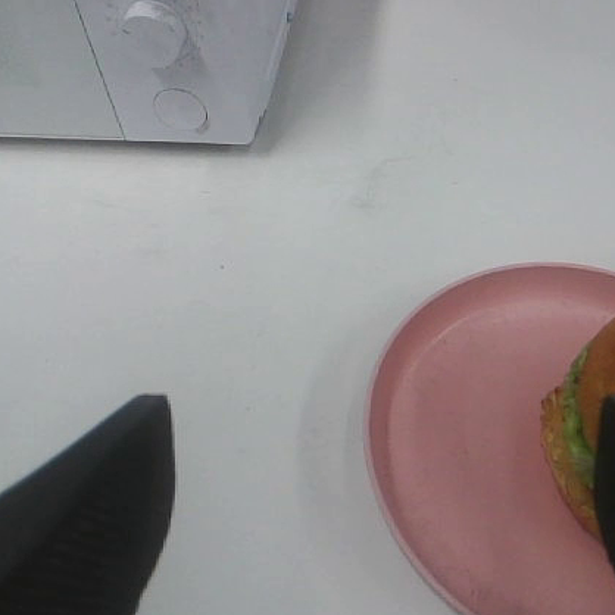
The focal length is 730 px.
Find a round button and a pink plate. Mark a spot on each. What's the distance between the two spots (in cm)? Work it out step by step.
Round button: pixel (178, 109), depth ≈ 50.4 cm
Pink plate: pixel (480, 518), depth ≈ 35.1 cm
Gap in the image plane ≈ 29.2 cm
Depth gap = 50.4 − 35.1 = 15.3 cm
Distance = √(gap in the image plane² + depth gap²) = √(29.2² + 15.3²) = 33.0 cm
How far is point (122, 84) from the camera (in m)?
0.492
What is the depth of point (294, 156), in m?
0.541
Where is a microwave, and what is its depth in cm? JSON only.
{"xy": [58, 33], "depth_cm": 46.6}
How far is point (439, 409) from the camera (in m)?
0.389
